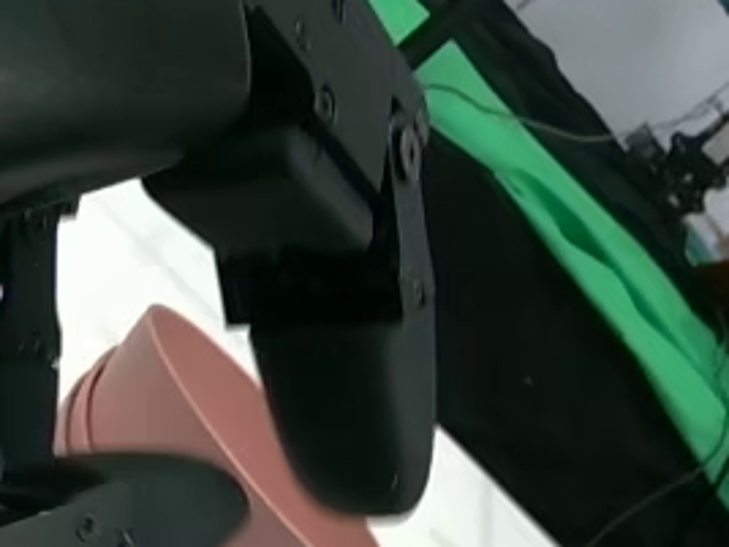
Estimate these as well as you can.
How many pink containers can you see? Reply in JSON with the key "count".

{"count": 1}

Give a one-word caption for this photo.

Gripping

Is it the spot at (x=656, y=112) or the spot at (x=335, y=6) that's closer to the camera? Reply in plain English.

It looks like the spot at (x=335, y=6) is nearer.

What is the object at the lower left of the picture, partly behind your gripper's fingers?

It is a pink, cup-like container with a wide rim.

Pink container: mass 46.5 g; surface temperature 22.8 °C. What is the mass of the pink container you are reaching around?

The pink container has a mass of 46.5 g.

Give me the range from the camera to the green cloth @ (x=583, y=262). Reply in plain English.

About 37.3 in.

